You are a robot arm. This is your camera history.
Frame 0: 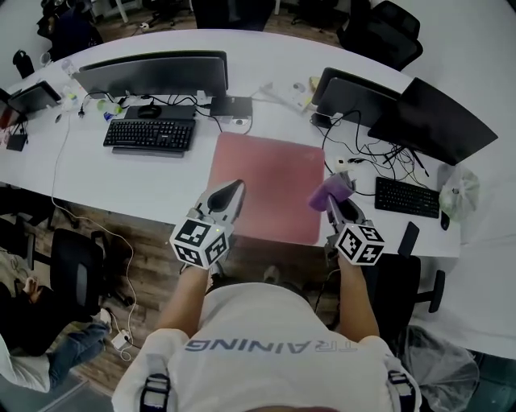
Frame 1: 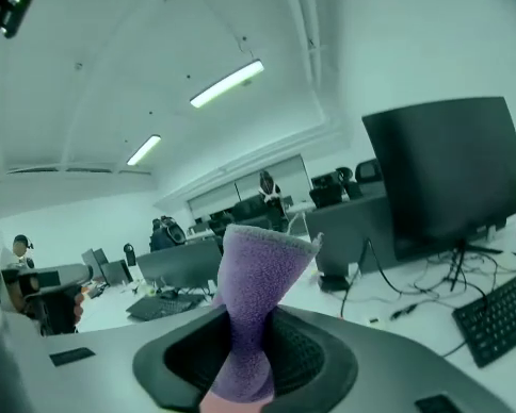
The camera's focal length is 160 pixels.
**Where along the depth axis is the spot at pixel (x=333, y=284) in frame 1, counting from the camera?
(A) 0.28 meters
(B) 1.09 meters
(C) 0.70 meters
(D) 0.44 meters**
(D)

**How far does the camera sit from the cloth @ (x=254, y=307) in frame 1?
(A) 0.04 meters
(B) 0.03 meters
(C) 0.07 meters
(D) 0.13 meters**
(C)

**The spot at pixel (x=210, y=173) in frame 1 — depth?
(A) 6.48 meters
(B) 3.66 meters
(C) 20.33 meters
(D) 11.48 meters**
(B)

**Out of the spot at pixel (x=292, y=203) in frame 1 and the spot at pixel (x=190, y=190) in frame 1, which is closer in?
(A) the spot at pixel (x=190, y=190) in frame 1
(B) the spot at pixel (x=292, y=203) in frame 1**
(B)

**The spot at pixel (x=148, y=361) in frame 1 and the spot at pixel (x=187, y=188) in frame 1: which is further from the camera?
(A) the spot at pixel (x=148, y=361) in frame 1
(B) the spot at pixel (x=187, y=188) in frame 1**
(B)

